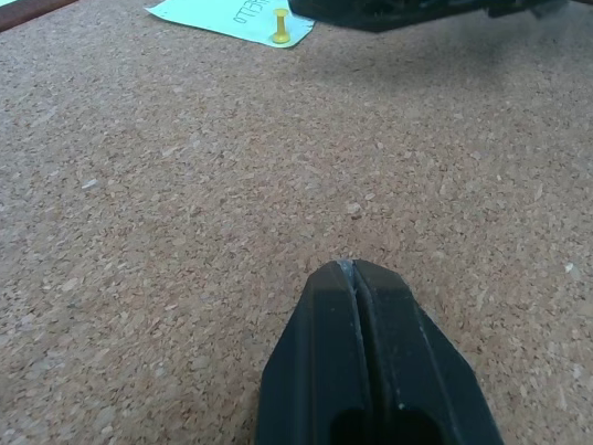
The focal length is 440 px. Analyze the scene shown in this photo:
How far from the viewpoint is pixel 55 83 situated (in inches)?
6.57

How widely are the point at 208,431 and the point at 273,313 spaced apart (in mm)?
29

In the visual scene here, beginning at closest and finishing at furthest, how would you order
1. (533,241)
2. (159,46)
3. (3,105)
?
(533,241) → (3,105) → (159,46)

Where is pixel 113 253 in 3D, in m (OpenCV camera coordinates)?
(-0.047, 0.008, 0.113)

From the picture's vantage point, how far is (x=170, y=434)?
0.275 ft

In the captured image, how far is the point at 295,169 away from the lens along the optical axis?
135 mm

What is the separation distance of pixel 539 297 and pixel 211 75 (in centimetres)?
13.7

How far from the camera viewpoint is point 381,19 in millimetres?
151

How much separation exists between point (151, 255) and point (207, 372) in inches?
1.41

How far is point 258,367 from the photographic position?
93mm

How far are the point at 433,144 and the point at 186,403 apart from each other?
0.108 meters

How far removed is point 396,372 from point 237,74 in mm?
140

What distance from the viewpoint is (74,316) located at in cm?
10.1

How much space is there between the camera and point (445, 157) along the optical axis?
5.46 inches

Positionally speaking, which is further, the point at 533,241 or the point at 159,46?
the point at 159,46

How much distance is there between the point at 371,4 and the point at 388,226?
0.264ft

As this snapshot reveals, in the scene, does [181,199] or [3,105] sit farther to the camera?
[3,105]

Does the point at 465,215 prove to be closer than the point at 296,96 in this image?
Yes

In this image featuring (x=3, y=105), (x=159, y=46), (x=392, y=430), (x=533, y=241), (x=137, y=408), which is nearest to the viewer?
(x=392, y=430)

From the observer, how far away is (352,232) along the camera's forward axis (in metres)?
0.118

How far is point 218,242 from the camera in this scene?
4.55 inches

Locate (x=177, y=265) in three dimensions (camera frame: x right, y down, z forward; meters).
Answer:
(-0.030, 0.011, 0.111)

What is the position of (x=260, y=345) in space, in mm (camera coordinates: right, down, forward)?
(-8, 27, 96)
